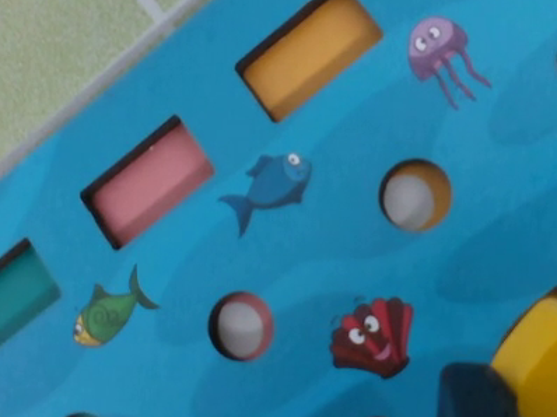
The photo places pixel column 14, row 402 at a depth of 17.4 centimeters.
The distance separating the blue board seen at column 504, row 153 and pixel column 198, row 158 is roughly 6.0 centimeters.
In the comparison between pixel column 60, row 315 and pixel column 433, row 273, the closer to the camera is pixel column 433, row 273.
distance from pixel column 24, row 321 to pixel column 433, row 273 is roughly 8.6 centimeters
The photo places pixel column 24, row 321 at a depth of 17.9 centimeters.
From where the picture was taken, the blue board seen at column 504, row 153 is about 14.9 centimeters away.
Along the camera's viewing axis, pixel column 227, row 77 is 16.8 centimeters out.
